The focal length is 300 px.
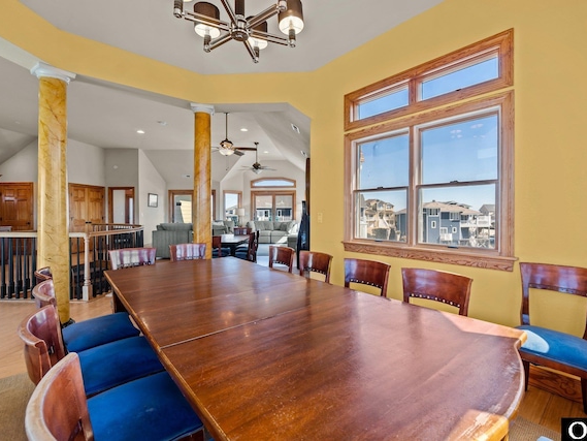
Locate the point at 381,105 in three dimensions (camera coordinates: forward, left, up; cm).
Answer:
(320, -97, 125)

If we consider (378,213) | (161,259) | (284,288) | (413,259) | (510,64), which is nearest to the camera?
(284,288)

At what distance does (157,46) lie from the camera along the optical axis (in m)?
3.44

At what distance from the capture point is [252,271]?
2380mm

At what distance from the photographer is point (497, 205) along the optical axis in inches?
90.2

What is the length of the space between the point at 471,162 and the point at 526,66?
0.76 m

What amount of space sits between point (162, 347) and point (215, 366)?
0.25 meters

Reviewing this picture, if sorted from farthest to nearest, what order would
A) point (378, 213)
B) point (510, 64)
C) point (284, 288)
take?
point (378, 213)
point (510, 64)
point (284, 288)

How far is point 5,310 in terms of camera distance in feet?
12.9

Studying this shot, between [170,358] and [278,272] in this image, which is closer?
[170,358]

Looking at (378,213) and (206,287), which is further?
(378,213)

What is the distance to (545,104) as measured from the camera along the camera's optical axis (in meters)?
1.99

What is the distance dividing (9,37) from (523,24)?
4.31 metres

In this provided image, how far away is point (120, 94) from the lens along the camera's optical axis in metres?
5.17

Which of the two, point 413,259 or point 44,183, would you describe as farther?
point 44,183

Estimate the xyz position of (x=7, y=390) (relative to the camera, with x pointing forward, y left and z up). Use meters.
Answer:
(2.20, 2.00, -1.20)

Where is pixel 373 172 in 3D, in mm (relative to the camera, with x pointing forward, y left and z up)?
(3325, -920, 539)

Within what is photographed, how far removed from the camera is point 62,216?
339cm

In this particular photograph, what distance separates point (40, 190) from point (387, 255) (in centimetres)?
371

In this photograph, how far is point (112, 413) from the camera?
1.08 meters

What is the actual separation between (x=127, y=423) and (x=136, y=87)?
12.2 feet

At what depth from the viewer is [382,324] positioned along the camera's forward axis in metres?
1.23

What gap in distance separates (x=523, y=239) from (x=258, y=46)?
256 cm
